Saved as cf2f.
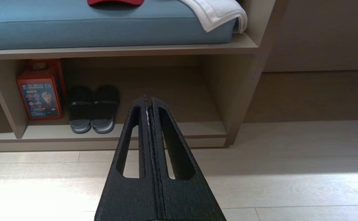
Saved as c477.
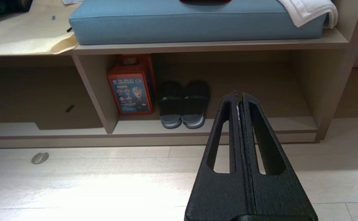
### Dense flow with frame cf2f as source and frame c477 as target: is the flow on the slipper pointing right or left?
right

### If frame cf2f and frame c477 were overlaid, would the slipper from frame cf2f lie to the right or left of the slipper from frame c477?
left

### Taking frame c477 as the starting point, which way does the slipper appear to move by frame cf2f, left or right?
left

